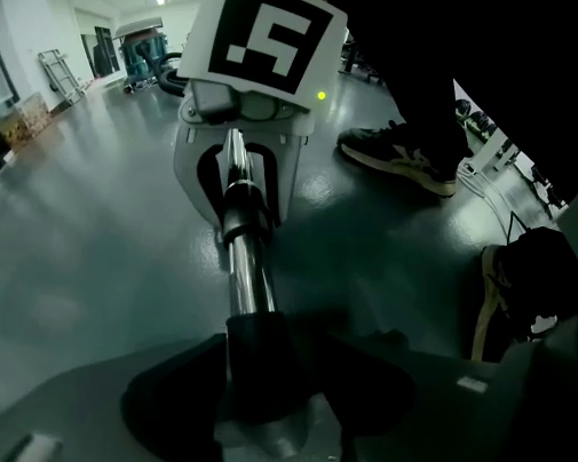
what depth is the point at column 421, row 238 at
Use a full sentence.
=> The point at column 421, row 238 appears at a camera distance of 278mm.
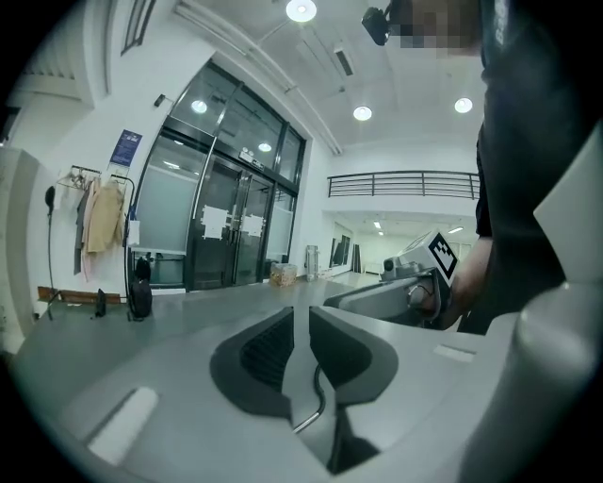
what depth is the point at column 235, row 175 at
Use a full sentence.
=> The point at column 235, row 175 appears at a camera distance of 2403mm.
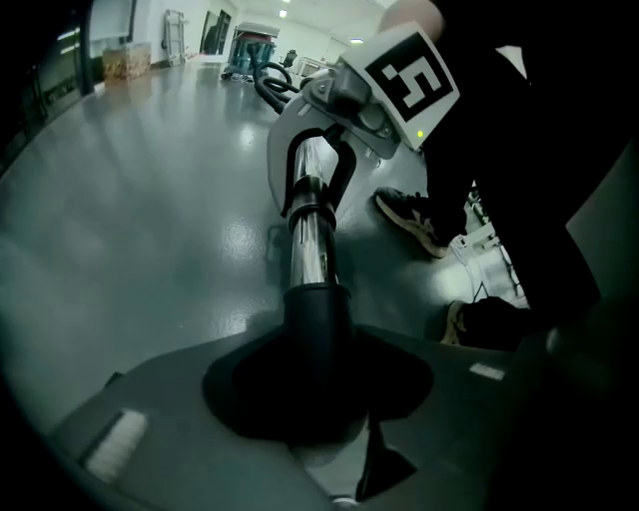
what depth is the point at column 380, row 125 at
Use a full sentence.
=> The point at column 380, row 125 appears at a camera distance of 109mm.
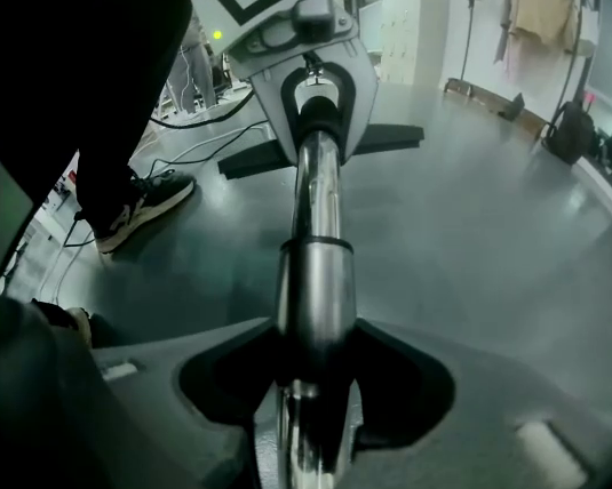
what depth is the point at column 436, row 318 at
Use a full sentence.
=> The point at column 436, row 318 appears at a camera distance of 164mm.
